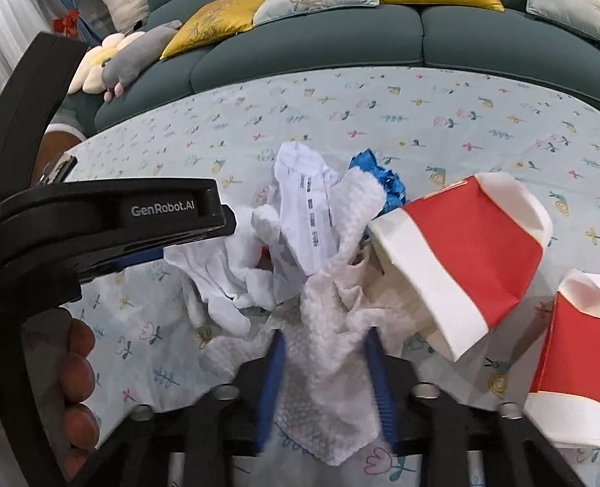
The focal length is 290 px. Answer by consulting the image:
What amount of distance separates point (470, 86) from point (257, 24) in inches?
32.56

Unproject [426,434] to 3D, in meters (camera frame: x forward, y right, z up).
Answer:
(0.057, 0.032, -0.049)

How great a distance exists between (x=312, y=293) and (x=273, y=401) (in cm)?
4.8

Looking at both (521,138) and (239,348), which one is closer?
(239,348)

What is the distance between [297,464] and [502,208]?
16.2 centimetres

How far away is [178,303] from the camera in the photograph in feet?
0.610

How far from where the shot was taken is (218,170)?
257 mm

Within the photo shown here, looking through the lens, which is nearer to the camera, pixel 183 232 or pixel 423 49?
pixel 183 232

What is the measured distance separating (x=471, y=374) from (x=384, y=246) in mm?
77

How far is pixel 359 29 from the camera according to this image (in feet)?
1.873

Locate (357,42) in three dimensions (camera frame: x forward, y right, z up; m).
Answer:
(0.575, 0.127, 0.501)

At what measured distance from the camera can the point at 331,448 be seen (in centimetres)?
10.6

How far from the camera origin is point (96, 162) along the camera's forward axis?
1.391 feet

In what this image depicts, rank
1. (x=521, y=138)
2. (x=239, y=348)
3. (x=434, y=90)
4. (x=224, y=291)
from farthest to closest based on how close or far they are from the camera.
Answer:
1. (x=434, y=90)
2. (x=521, y=138)
3. (x=224, y=291)
4. (x=239, y=348)

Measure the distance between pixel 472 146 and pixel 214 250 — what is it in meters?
0.202

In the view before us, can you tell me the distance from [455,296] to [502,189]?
0.064 metres

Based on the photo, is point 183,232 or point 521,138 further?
point 521,138

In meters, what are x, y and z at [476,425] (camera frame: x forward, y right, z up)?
(0.056, 0.047, -0.049)

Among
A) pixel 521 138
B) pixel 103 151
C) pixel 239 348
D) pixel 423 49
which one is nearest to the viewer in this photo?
pixel 239 348

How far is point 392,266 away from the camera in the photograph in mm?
119

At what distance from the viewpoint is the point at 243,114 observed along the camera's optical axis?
30.9cm

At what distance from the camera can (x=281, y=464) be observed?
0.112 metres

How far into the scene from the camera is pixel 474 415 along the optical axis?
60 mm
